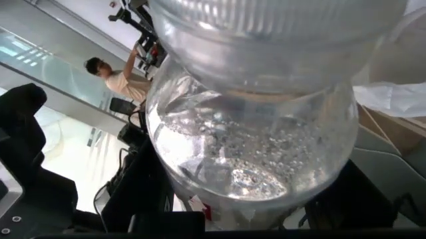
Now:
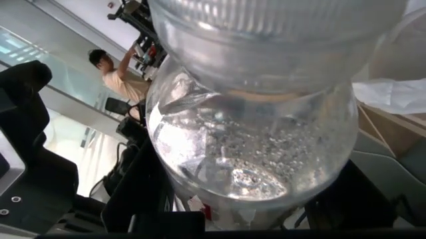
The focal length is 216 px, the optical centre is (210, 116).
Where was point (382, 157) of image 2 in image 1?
[386, 155]
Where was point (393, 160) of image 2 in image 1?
[399, 158]
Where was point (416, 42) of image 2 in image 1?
[418, 43]
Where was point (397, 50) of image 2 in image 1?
[399, 51]
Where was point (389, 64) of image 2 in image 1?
[390, 65]
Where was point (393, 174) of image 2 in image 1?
[397, 173]
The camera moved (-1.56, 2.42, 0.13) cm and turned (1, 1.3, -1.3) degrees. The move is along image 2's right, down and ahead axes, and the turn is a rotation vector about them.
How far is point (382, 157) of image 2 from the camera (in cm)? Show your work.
In image 1: (386, 155)
Lens distortion: too large to triangulate
Estimated depth ≈ 92.2 cm
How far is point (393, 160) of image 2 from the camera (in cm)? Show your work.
In image 1: (399, 158)
Lens distortion: too large to triangulate
Estimated depth ≈ 88.4 cm
